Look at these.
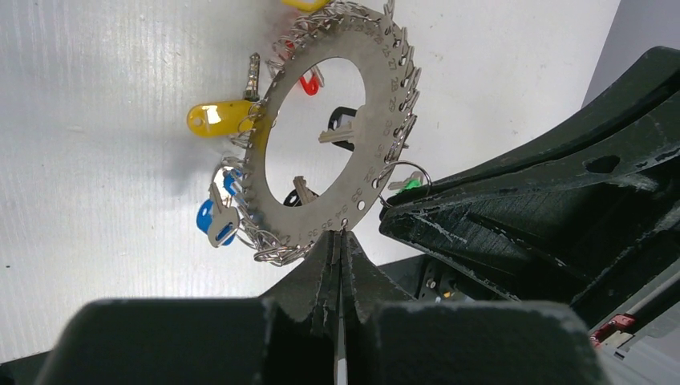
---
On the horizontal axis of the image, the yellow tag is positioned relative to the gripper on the left.
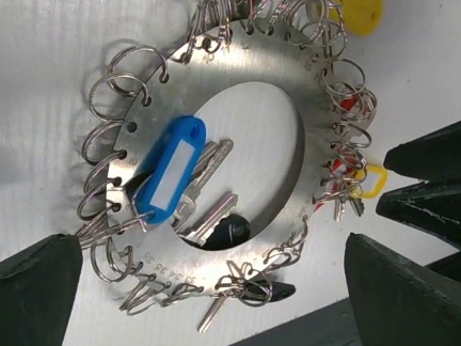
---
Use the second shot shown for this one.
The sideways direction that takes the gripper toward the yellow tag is right.
